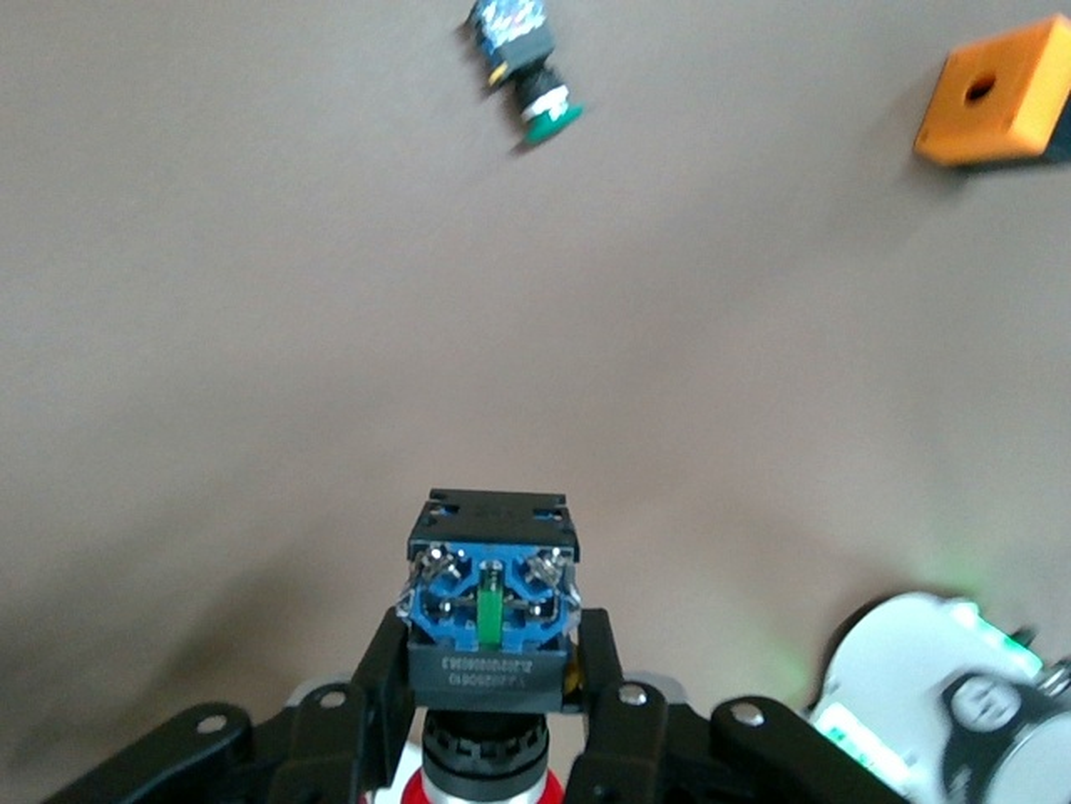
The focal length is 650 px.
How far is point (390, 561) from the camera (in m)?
0.43
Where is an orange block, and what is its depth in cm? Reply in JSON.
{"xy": [998, 96], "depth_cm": 42.8}
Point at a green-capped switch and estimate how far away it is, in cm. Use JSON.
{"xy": [522, 67], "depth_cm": 36.4}
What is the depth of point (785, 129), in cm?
44.5
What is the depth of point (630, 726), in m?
0.11
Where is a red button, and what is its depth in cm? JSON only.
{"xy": [489, 628], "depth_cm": 13.3}
